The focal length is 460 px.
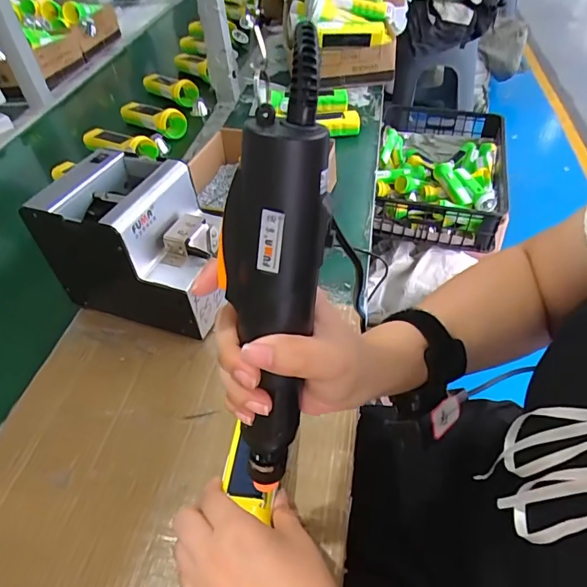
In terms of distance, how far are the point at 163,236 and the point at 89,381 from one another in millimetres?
169

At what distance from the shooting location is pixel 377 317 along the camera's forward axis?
1408 mm

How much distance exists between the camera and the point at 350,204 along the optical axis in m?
0.673

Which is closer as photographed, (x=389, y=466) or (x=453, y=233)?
(x=389, y=466)

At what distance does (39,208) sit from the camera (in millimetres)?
458

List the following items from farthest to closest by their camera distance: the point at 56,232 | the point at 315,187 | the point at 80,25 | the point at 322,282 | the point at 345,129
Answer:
1. the point at 80,25
2. the point at 345,129
3. the point at 322,282
4. the point at 56,232
5. the point at 315,187

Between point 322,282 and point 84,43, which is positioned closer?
point 322,282

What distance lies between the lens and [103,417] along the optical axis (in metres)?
0.446

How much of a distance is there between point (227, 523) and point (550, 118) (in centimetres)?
261.2

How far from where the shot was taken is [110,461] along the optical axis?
414 millimetres

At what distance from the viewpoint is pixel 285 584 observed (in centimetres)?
26.9

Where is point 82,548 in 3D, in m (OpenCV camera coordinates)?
(-0.167, 0.201, 0.365)

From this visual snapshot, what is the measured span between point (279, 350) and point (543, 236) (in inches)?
11.04

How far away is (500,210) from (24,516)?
1.199m

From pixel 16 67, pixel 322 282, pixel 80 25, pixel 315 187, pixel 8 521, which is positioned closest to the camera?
pixel 315 187

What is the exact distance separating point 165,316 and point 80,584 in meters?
0.244

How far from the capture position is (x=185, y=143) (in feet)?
3.161

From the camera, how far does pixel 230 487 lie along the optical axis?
354 millimetres

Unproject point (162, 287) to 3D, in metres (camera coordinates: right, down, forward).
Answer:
(-0.130, -0.006, 0.458)

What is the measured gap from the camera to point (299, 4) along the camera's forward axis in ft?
3.624

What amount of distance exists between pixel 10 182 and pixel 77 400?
76.8 cm

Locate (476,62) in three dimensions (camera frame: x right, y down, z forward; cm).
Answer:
(85.0, -107.6, 215.0)

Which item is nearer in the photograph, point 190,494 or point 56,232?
point 190,494
